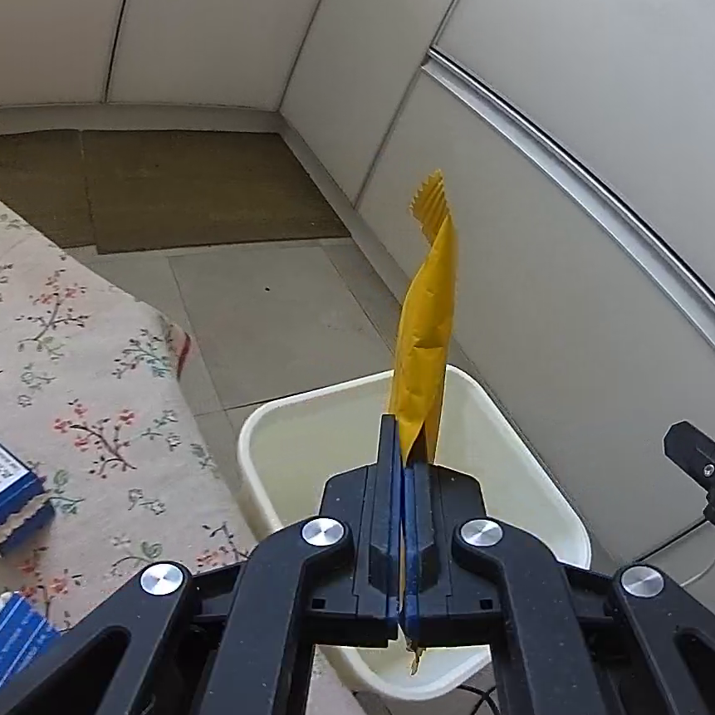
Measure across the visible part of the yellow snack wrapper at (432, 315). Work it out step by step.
Physical span: about 1.2 cm
Endpoints: (400, 311), (453, 318)
Apparent span = sqrt((453 - 400)^2 + (318 - 311)^2) = 53 px
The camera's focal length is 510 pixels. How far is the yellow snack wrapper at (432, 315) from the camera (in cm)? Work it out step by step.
Distance = focal length * physical span / apparent span = 510 * 1.2 / 53 = 11.5 cm
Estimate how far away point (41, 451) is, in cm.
23.9
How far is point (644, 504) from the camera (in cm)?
53.7
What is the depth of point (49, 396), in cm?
26.5
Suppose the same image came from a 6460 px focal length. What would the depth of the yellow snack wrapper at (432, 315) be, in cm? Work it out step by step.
Distance = focal length * physical span / apparent span = 6460 * 1.2 / 53 = 146.3 cm
